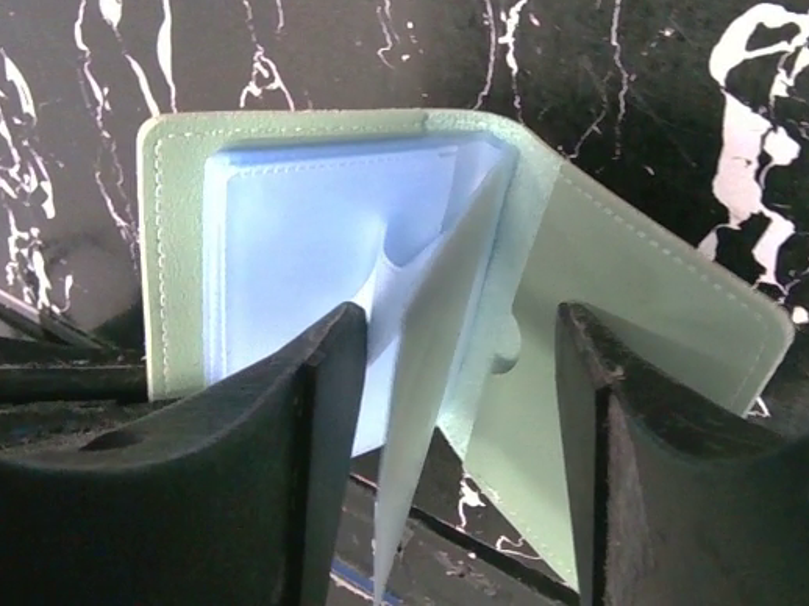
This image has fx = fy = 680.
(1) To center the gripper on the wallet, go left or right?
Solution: Left.
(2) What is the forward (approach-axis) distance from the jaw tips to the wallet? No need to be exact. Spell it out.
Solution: Two centimetres.
